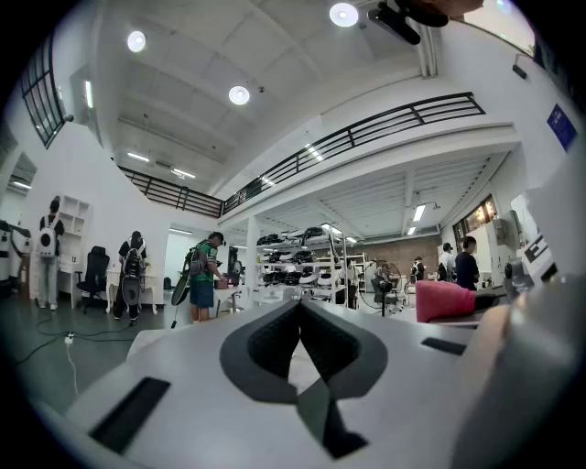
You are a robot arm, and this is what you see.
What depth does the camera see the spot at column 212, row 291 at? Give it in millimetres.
1900

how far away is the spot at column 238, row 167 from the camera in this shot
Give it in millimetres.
5028

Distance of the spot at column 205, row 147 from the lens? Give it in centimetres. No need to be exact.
481

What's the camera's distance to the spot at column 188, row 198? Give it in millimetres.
4140

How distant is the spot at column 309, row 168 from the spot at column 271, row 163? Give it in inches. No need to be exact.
126

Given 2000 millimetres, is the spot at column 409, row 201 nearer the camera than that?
no

